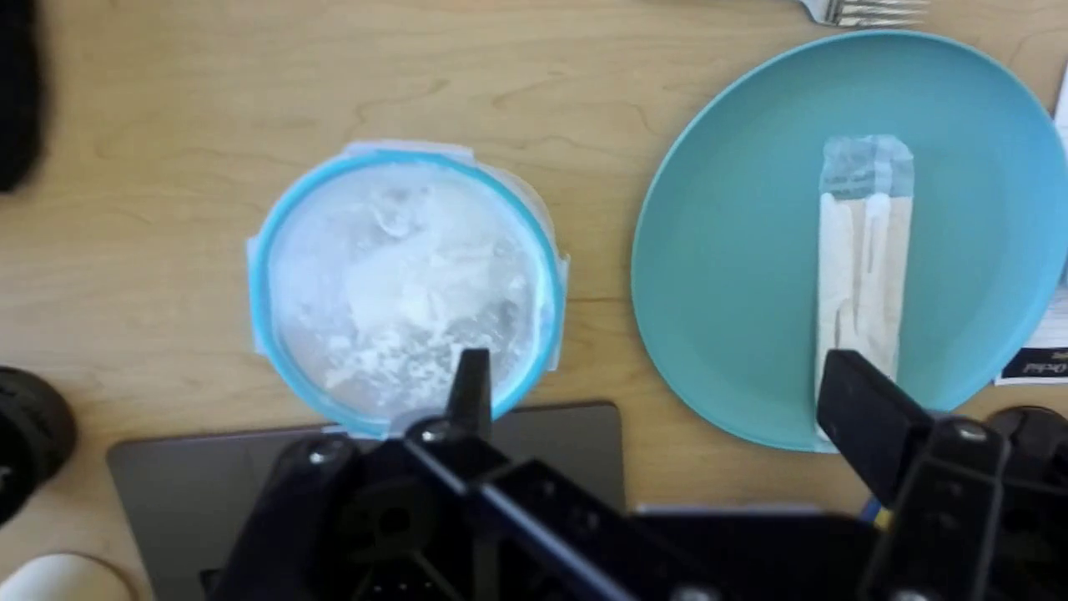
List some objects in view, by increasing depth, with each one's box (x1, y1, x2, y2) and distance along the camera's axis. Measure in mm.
1. round plastic food container: [247, 141, 568, 438], 326 mm
2. black object: [0, 0, 44, 192], 351 mm
3. teal plate: [632, 31, 1068, 451], 393 mm
4. black round object: [0, 367, 77, 524], 394 mm
5. black object: [107, 402, 625, 601], 440 mm

